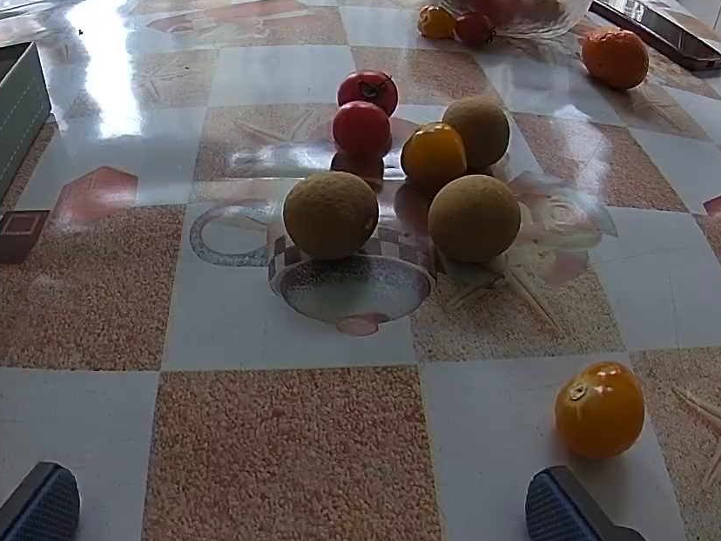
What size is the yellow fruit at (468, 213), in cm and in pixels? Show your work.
Real span ≈ 2.5 cm
Opposite edges: (447, 184), (499, 253)
Apparent span = sqrt((499 - 447)^2 + (253 - 184)^2) = 86 px
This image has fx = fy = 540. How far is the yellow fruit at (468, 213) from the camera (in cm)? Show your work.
Distance from the camera = focal length * real span / apparent span = 540 * 2.5 / 86 = 15.7 cm
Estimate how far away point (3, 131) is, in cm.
16.7
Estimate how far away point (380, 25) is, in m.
0.27
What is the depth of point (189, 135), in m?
0.20
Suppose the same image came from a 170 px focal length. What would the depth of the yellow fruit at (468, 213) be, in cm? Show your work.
Distance from the camera = focal length * real span / apparent span = 170 * 2.5 / 86 = 4.9 cm
